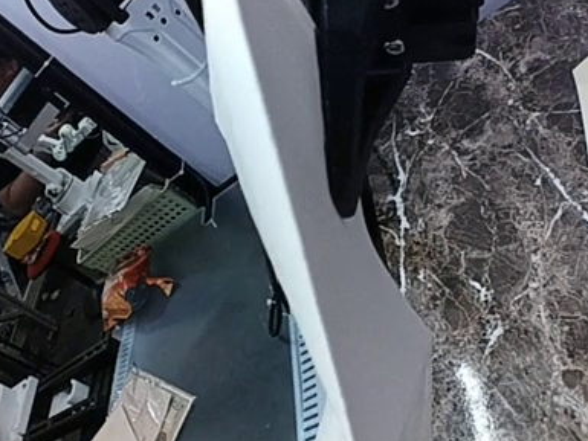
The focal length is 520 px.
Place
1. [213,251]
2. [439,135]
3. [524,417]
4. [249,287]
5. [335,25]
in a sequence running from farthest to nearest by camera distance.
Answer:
[213,251]
[249,287]
[439,135]
[524,417]
[335,25]

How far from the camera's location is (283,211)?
0.089 meters

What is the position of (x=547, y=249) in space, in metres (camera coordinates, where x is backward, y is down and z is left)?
(-0.405, 0.025, -0.213)

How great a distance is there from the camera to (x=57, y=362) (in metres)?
2.986

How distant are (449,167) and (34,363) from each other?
2.939m

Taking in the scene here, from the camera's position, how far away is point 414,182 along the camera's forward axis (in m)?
0.569

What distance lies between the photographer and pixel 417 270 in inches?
19.49

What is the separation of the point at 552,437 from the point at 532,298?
117 mm

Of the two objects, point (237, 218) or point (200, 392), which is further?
point (237, 218)

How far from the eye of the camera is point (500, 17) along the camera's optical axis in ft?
2.050

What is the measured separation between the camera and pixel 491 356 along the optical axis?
39.0 centimetres

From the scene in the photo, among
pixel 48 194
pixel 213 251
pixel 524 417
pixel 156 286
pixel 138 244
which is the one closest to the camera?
pixel 524 417

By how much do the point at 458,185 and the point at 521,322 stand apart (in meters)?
0.177

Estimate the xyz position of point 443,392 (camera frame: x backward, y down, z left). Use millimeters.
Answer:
(-400, 141, -122)

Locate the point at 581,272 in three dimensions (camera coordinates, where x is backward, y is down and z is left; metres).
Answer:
(-0.371, 0.041, -0.227)

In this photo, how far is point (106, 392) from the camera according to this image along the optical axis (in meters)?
0.780

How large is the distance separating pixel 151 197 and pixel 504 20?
609 millimetres

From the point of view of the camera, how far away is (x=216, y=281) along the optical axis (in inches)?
28.62

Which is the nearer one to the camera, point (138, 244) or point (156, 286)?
point (156, 286)

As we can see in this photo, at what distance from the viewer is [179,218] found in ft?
2.943

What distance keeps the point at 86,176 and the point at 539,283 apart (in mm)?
1267

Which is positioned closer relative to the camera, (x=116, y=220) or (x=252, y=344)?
(x=252, y=344)

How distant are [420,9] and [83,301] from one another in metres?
3.397
